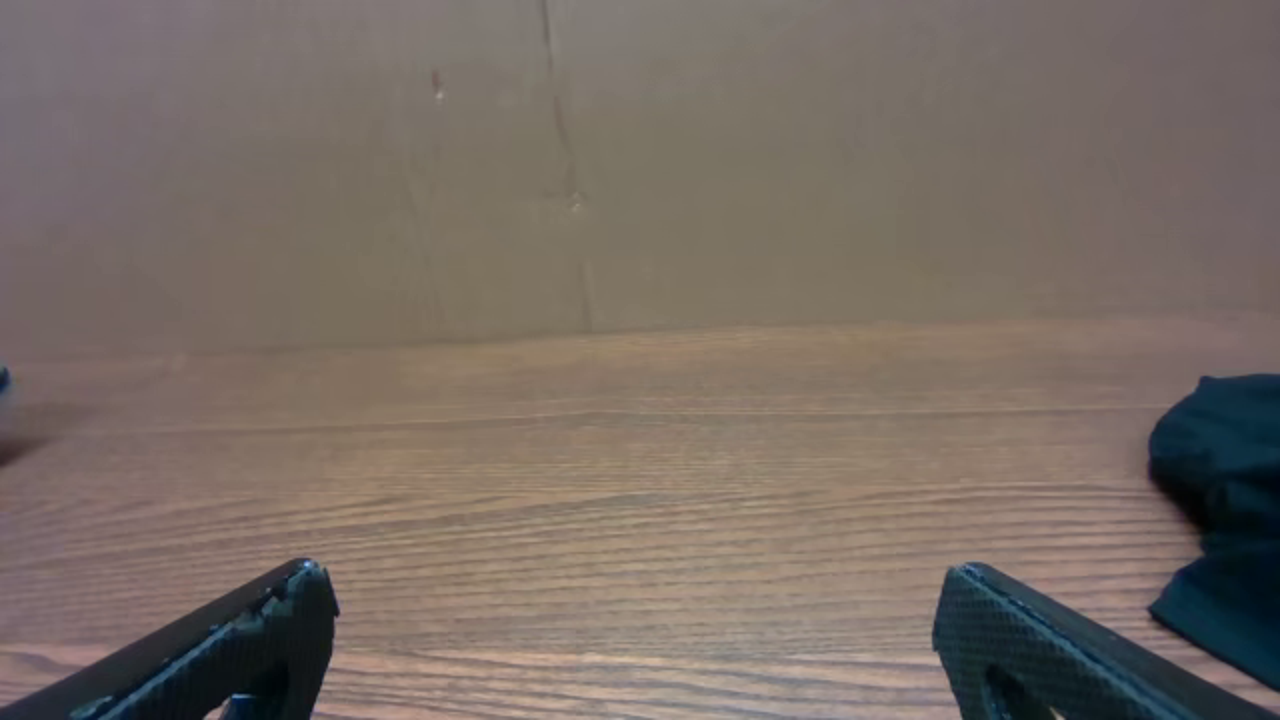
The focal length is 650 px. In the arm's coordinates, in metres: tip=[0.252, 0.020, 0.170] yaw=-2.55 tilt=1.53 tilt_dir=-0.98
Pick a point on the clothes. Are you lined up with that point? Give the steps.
Clothes: at (1223, 515)
Where the gripper would land if lowered straight down: below the picture
Error right in the picture ≈ 0.275 m
Error up in the picture ≈ 0.179 m
Picture right, in the arm's axes = (cos(yaw), sin(yaw)) = (cos(-2.55), sin(-2.55)) = (-0.830, -0.558)
Picture up, in the arm's axes = (-sin(yaw), cos(yaw)) = (0.558, -0.830)
Move = error right * picture right + error up * picture up = 0.275 * (-0.830, -0.558) + 0.179 * (0.558, -0.830) = (-0.128, -0.302) m
New position = tip + move = (0.252, 0.020) + (-0.128, -0.302) = (0.124, -0.282) m
Length of the move = sqrt((-0.128)^2 + (-0.302)^2) = 0.328 m
Lined up (within 0.02 m)? 0.328 >= 0.02, so no
